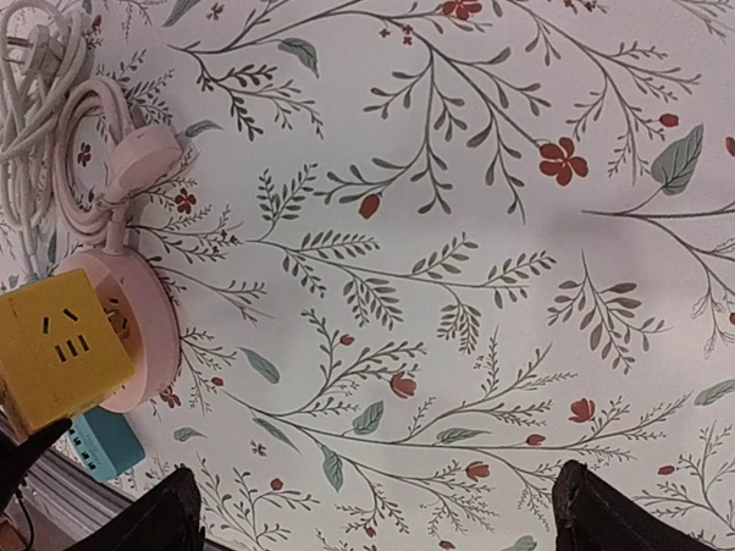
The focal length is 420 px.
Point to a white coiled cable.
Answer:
[28,99]

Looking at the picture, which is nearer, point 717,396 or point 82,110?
point 717,396

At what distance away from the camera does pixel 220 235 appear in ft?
0.653

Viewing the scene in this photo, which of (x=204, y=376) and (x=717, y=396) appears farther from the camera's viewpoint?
(x=204, y=376)

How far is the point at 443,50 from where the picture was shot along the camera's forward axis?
14.9 cm

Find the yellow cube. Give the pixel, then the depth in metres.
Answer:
(47, 343), 0.139 metres

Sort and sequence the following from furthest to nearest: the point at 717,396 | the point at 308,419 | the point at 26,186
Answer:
the point at 26,186, the point at 308,419, the point at 717,396

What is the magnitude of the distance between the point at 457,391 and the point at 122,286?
0.175 m

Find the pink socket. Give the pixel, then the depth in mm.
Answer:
(139, 332), 195 mm

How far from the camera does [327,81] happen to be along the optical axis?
0.167 m

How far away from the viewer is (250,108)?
0.593 ft

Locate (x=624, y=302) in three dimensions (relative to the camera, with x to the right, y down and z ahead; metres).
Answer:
(0.102, 0.010, 0.144)

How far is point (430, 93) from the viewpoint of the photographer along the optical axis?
15.4 cm

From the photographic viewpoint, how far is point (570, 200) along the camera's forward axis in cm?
14.5

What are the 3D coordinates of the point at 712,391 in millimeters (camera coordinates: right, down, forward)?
(152, 51, 135)

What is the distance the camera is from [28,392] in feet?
0.408

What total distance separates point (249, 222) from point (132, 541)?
0.152 meters

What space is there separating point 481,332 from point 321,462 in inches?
4.40

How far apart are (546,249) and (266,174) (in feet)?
0.411

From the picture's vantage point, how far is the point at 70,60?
0.665 ft
